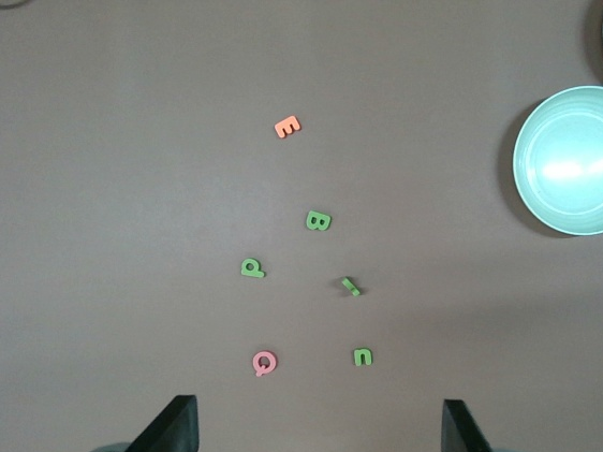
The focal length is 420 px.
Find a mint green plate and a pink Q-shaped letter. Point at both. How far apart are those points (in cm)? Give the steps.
Mint green plate: at (587, 152), depth ≈ 57.3 cm
Pink Q-shaped letter: at (261, 369), depth ≈ 59.2 cm
Difference across the image ≈ 54.9 cm
Depth difference = 59.2 − 57.3 = 1.9 cm
Total distance = √(difference across the image² + depth difference²) = √(54.9² + 1.9²) = 54.9 cm
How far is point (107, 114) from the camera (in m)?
0.57
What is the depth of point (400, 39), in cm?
56.6
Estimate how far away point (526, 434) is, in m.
0.61
